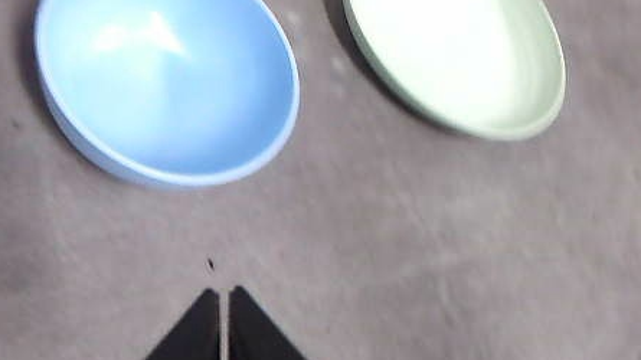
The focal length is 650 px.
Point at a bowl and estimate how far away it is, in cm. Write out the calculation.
Pixel: (169, 65)
Opposite edges: (36, 64), (296, 64)
Size in the image = 296 − 36 = 260 px
Actual size ≈ 14.3 cm
Distance from the camera = focal length × actual size / size in the image = 650 × 14.3 / 260 = 35.8 cm
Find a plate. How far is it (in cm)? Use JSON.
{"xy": [453, 19], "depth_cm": 52.2}
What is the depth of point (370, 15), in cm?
47.8
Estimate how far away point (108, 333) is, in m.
0.313
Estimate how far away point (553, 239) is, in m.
0.469
